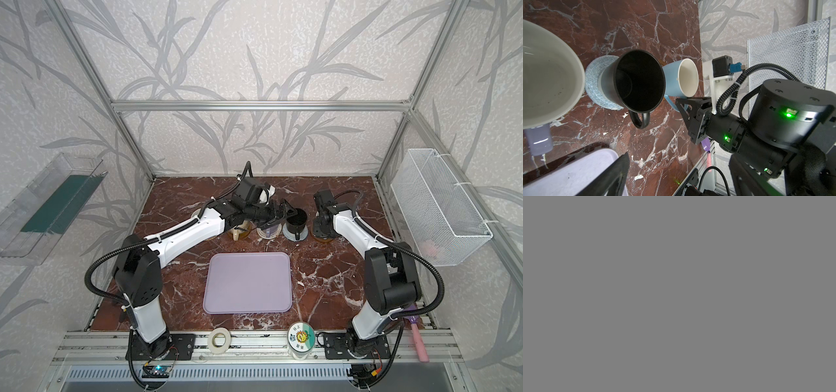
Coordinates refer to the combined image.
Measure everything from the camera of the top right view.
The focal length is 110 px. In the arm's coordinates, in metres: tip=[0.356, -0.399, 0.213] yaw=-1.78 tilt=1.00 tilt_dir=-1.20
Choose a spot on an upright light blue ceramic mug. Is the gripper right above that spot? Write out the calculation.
Upright light blue ceramic mug: pixel (675, 79)
Spot straight below the gripper: (599, 126)
Gap right in the picture ≈ 0.104 m
Gap up in the picture ≈ 0.088 m
Picture right, in the arm's axes = (cos(yaw), sin(yaw)) = (cos(-1.78), sin(-1.78)) = (-0.208, -0.978)
Picture up, in the arm's axes = (-sin(yaw), cos(yaw)) = (0.978, -0.208)
Move = gap right · picture right + gap up · picture up = 0.104 · (-0.208, -0.978) + 0.088 · (0.978, -0.208) = (0.064, -0.120) m
Goal = tip + move = (0.356, -0.399) + (0.064, -0.120) = (0.420, -0.519) m
Length of the move = √(0.064² + (-0.120)²) = 0.136 m
Lined up (within 0.02 m)? 0.136 ≥ 0.02, so no
